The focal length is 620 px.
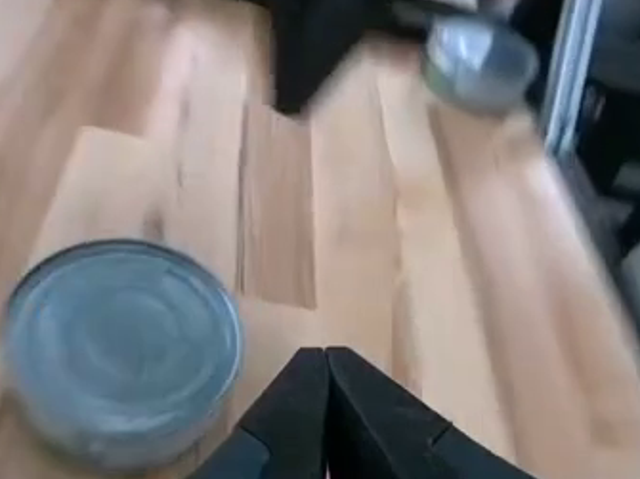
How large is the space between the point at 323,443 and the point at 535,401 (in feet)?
0.83

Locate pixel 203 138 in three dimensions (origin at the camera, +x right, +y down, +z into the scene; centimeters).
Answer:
(-6.9, -5.9, 36.4)

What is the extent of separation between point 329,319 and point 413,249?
0.263 ft

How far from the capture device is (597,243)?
1.350ft

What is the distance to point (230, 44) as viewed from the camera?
451 millimetres

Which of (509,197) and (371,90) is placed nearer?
(509,197)

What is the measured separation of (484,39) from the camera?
507mm

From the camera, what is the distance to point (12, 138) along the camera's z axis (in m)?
0.31

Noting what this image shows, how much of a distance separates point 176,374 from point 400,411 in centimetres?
15.1

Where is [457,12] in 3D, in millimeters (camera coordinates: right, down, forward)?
(120, -200, 566)

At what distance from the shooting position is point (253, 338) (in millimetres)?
272

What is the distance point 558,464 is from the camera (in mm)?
275

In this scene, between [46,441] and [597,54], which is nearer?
[46,441]

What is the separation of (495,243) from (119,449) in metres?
0.25

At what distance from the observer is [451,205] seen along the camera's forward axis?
0.39 meters

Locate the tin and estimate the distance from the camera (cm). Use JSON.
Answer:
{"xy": [121, 346], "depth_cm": 21.4}

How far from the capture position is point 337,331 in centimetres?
29.0

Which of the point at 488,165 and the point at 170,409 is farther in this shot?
the point at 488,165
